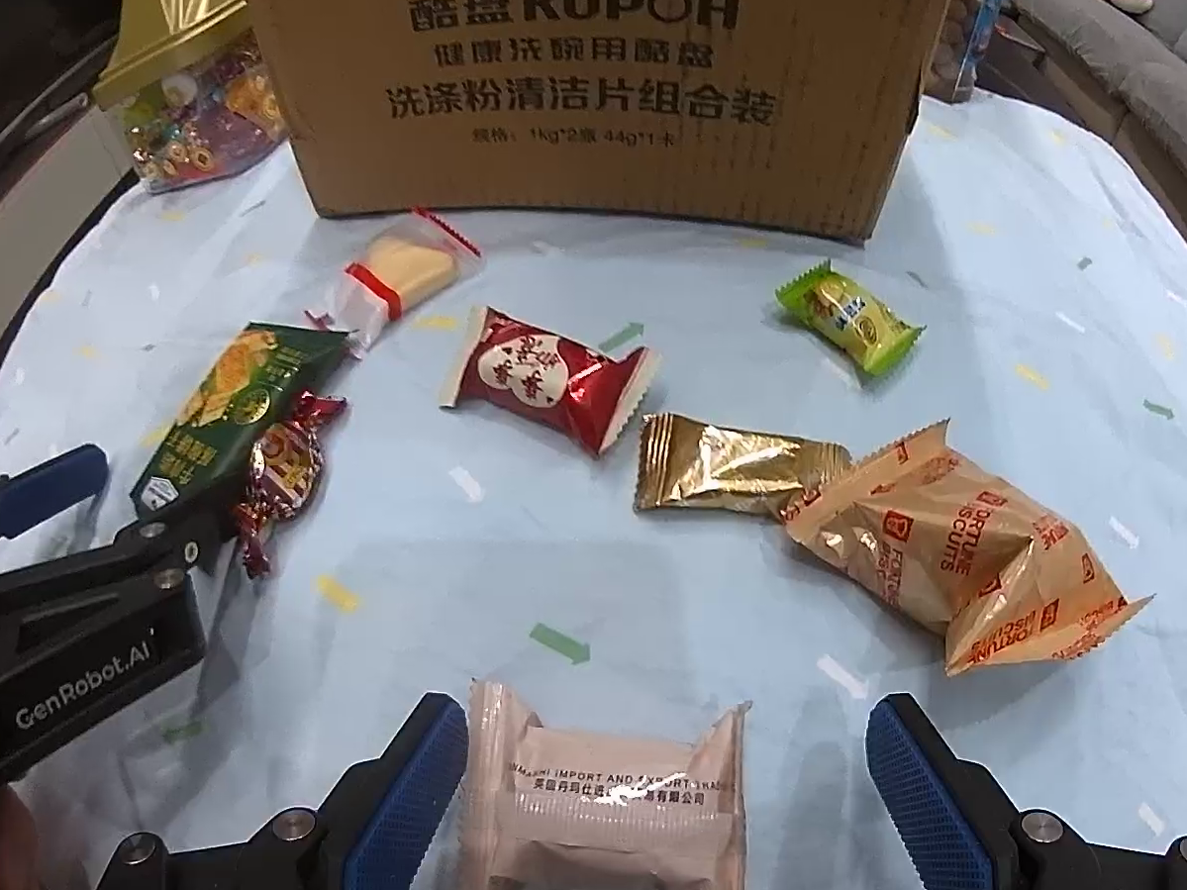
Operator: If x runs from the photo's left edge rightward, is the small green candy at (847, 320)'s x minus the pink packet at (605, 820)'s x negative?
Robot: no
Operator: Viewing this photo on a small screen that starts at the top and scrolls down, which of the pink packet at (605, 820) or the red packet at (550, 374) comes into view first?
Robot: the red packet
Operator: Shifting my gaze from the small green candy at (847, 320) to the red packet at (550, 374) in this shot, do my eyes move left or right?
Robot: left
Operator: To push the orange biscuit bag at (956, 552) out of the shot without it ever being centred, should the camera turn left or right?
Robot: left
